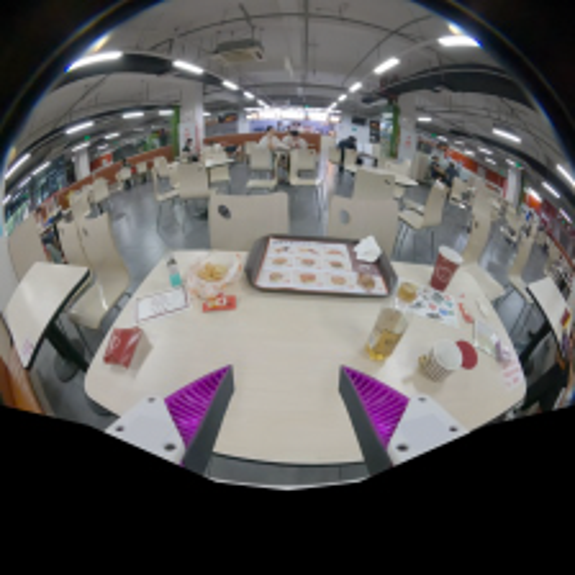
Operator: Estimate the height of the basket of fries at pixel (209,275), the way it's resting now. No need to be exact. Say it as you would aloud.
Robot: Five centimetres.
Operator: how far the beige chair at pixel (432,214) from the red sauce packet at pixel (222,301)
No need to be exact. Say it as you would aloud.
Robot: Two hundred one centimetres.
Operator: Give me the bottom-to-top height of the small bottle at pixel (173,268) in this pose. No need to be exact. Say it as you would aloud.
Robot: Seven centimetres.
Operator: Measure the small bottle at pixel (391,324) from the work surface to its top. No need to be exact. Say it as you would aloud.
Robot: Thirteen centimetres.
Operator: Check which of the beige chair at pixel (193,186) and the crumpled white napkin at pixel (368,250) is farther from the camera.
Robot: The beige chair.
